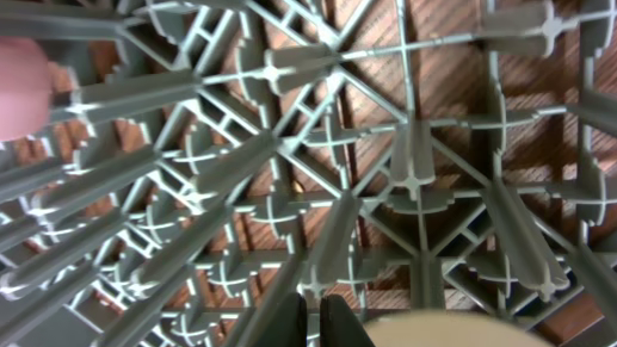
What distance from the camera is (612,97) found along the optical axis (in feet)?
0.467

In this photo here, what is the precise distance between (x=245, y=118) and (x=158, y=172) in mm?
66

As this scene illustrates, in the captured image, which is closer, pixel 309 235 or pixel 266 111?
pixel 266 111

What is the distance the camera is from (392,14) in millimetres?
185

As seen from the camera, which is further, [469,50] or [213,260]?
[213,260]

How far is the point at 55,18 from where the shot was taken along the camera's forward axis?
0.165 meters

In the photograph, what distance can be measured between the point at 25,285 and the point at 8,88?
3.81 inches

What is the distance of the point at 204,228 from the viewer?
19.9 cm

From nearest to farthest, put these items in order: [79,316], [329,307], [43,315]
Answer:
[329,307] → [43,315] → [79,316]

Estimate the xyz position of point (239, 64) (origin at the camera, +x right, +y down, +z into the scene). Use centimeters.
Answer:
(-3.2, -5.0, 17.8)

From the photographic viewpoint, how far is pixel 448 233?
0.199 meters

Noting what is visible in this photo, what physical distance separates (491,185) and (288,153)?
10.1 cm

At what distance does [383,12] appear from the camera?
0.608 feet

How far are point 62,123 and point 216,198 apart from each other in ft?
0.578

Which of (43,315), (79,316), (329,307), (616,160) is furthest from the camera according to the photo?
(79,316)

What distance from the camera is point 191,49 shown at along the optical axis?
0.657ft

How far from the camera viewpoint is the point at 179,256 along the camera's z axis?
177mm

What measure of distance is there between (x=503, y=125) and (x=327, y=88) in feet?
0.264

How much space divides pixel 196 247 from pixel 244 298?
0.069m

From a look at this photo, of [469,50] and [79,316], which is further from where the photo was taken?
[79,316]

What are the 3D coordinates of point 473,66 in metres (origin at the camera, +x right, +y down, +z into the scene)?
(0.079, -0.051, 0.184)

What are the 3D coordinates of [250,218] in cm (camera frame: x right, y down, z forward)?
(-3.6, 2.8, 24.2)

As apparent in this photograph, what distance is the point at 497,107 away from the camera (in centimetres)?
16.2
